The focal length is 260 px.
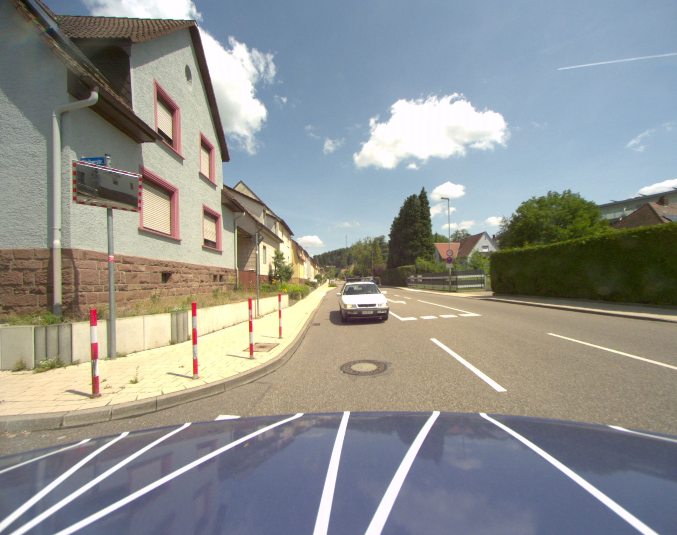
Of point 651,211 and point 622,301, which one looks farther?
point 651,211

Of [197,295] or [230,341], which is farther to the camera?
[197,295]

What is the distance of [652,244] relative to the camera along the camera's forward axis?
8339 millimetres

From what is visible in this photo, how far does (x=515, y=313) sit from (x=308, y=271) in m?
51.6

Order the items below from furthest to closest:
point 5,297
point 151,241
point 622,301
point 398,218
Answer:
point 398,218 → point 622,301 → point 151,241 → point 5,297

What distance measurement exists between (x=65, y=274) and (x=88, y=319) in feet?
3.14

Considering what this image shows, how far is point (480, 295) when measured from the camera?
59.9 ft

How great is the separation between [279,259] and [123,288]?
15630 millimetres

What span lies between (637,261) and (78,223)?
51.8 feet

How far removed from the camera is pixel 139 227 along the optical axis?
7413 millimetres

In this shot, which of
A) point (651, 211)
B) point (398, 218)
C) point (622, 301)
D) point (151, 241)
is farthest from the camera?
point (398, 218)

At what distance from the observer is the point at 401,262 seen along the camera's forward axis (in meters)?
40.9

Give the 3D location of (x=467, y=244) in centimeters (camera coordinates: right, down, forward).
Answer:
(2552, -433, 5163)

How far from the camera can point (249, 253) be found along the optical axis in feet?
60.1

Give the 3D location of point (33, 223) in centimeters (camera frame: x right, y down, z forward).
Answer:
(-581, -81, 530)

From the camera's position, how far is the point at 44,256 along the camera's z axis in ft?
17.4

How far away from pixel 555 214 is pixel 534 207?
6281 mm

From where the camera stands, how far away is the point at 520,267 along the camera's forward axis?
14.1 m

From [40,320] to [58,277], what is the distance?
0.87 metres

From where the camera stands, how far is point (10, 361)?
4.28m

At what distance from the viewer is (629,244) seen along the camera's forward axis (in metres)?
8.97

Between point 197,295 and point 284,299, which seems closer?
point 197,295

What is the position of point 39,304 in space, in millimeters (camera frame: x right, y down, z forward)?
(-5675, 720, 5210)
